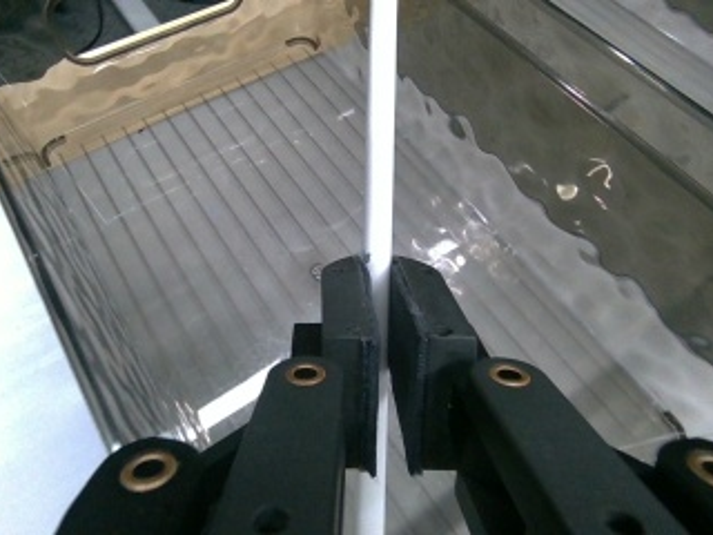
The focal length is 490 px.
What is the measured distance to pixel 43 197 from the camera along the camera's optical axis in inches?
7.29

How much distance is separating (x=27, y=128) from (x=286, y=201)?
118 mm

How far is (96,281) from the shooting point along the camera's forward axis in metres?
0.188

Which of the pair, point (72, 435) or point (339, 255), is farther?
point (339, 255)

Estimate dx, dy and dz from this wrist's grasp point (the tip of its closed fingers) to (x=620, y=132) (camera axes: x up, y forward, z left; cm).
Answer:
(4.7, 3.0, -7.2)

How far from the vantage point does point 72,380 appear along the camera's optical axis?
0.174 metres

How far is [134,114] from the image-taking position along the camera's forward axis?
0.752 ft

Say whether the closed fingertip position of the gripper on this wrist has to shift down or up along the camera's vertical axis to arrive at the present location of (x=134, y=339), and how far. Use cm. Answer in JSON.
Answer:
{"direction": "down", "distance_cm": 2.0}

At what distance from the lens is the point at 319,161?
8.83 inches

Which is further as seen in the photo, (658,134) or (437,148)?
(437,148)

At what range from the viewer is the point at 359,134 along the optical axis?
0.233 metres

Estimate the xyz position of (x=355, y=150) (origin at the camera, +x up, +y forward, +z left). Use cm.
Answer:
(5.5, 22.8, 0.1)

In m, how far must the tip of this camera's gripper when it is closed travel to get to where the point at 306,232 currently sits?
0.099

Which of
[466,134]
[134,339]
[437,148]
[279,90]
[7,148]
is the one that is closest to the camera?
[7,148]

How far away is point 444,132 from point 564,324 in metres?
0.095

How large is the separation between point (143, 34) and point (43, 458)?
0.598ft

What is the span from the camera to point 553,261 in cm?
20.4

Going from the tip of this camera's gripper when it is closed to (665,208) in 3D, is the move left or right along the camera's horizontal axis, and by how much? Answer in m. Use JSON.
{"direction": "right", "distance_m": 0.085}

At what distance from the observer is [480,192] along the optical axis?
0.213 meters

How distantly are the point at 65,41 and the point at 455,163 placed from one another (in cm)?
17.3

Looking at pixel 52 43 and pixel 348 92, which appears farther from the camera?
pixel 348 92

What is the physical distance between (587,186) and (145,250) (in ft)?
0.553

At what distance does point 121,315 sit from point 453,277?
133 mm

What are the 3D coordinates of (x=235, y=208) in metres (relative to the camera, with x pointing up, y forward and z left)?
(0.026, 0.210, 0.053)

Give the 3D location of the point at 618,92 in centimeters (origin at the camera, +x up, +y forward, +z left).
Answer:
(5.8, 16.4, -8.7)

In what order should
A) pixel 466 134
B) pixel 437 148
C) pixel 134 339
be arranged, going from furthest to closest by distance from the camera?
pixel 437 148, pixel 466 134, pixel 134 339

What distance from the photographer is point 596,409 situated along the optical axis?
181 mm
